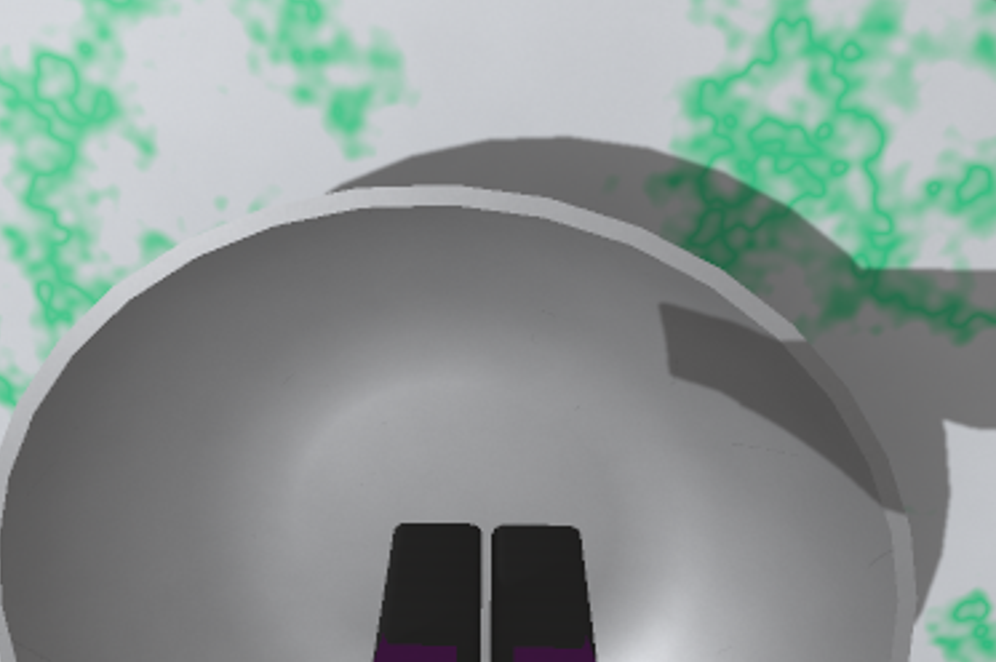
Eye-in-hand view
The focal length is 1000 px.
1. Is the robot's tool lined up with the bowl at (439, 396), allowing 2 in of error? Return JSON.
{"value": true}
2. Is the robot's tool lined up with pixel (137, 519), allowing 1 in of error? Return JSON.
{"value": false}
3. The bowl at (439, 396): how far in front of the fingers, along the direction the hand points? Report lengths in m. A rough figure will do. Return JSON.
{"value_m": 0.08}
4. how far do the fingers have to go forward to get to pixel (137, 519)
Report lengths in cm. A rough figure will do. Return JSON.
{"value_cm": 7}
